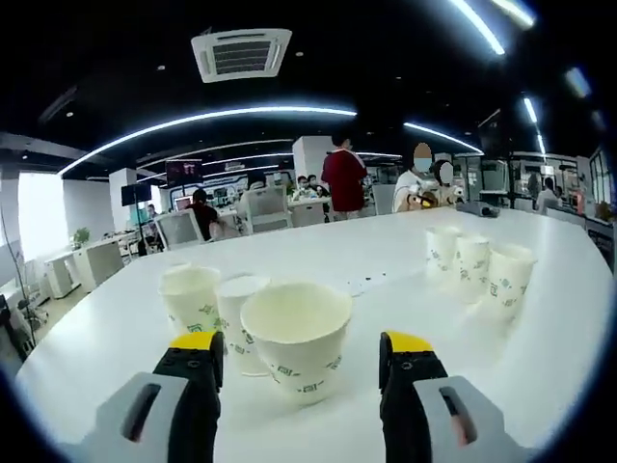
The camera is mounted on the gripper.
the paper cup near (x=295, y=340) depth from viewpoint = 0.095 m
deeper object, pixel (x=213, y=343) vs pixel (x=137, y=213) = pixel (x=137, y=213)
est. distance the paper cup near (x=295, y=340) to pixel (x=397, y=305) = 0.195 m
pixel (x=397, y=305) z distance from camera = 0.241 m
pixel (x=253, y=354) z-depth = 0.153 m
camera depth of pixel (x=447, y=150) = 4.362 m
